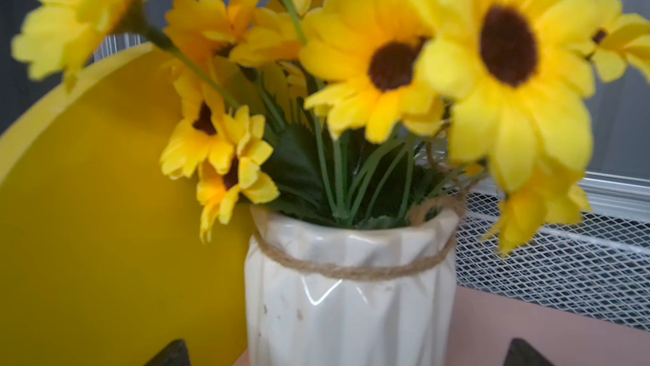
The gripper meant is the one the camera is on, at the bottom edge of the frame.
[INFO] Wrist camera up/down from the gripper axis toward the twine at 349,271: up
